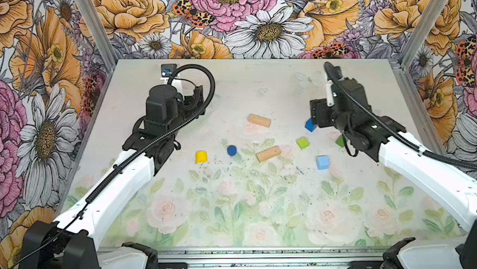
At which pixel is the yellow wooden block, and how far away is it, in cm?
(201, 156), 96.0 cm
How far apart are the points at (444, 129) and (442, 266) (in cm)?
63.1
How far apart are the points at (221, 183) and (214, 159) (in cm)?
8.3
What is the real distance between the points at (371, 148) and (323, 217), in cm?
35.6
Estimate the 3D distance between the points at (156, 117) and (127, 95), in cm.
55.7
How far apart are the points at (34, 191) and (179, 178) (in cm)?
37.4
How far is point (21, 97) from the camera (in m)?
0.764
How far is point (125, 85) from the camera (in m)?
1.143
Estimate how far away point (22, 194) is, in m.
0.768
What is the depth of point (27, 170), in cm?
78.3
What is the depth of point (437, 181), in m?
0.490
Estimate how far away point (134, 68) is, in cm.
121.3
